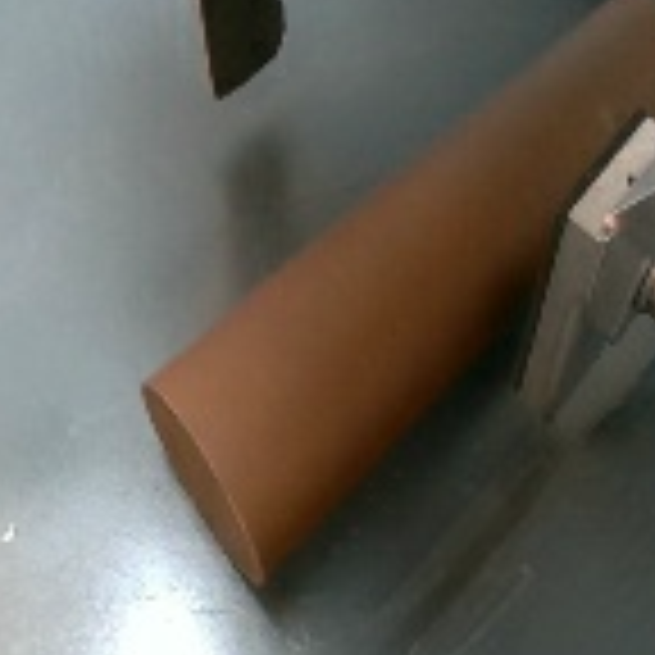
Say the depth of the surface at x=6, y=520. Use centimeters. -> 13.0
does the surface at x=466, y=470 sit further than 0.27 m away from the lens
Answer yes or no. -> no
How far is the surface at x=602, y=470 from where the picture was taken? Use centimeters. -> 11.8
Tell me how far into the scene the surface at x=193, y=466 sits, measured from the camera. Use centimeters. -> 11.9
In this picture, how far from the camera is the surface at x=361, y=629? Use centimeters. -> 12.2
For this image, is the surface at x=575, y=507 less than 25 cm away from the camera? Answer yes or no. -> yes
